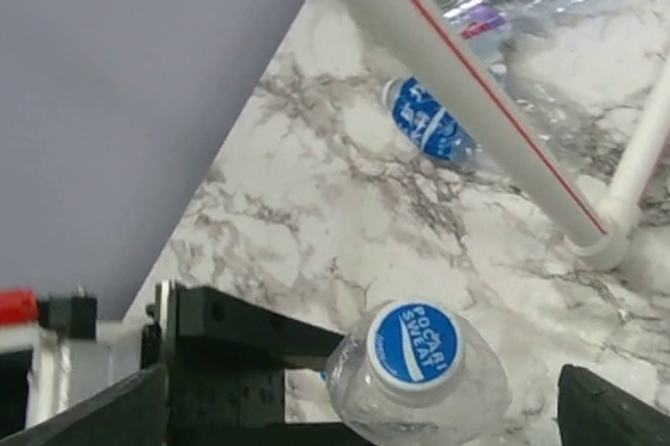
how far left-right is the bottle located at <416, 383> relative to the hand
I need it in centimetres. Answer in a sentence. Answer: The arm's lateral step to align the jaws with the bottle located at <416, 383> is 1.5 centimetres right.
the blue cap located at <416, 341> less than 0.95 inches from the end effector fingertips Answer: No.
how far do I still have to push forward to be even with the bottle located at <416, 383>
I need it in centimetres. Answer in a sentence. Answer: Along the tool axis, the bottle located at <416, 383> sits beyond the tool tip by 2.4 centimetres.
